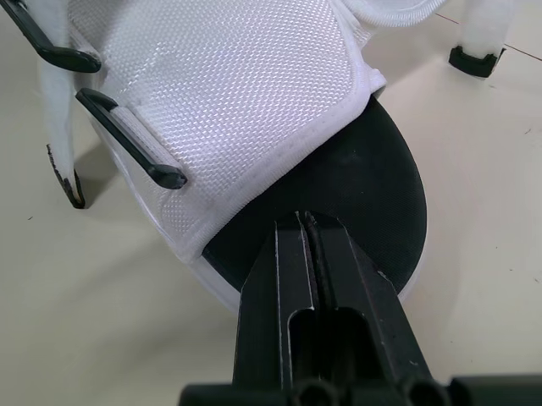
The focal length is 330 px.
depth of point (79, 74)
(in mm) 93
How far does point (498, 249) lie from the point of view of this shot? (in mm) 112
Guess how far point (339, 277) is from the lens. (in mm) 65
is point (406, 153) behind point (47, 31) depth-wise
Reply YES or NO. YES
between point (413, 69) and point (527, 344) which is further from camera point (413, 69)
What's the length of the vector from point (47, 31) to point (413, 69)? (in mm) 153
